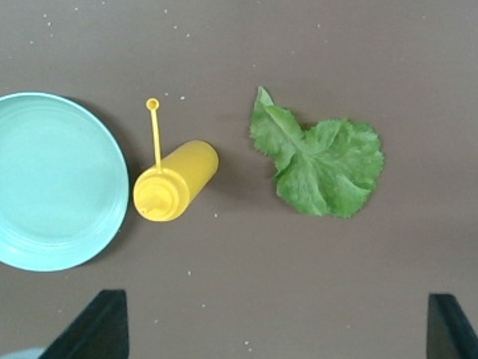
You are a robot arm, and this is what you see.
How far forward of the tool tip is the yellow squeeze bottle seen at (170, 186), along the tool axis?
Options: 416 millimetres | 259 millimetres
259 millimetres
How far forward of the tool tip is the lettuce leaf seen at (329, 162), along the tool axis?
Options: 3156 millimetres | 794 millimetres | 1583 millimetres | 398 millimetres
398 millimetres
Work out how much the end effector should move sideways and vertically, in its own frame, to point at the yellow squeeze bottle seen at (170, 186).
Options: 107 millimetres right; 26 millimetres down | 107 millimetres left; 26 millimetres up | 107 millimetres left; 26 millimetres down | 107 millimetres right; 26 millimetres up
107 millimetres left; 26 millimetres down
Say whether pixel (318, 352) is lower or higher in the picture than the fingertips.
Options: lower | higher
lower
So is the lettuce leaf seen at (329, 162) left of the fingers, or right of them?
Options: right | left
right
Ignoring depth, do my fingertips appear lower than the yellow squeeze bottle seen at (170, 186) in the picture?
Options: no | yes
yes
